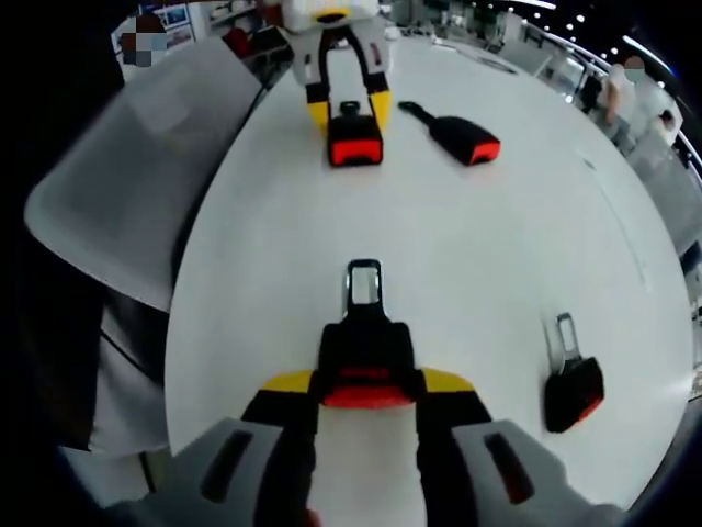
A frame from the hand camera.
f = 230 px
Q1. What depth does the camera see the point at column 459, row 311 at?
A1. 5.7 inches

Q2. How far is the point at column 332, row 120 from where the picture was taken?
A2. 8.1 inches

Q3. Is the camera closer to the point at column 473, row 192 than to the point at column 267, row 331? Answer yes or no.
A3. no

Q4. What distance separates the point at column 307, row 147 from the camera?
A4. 8.9 inches

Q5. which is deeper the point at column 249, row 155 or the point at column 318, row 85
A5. the point at column 249, row 155

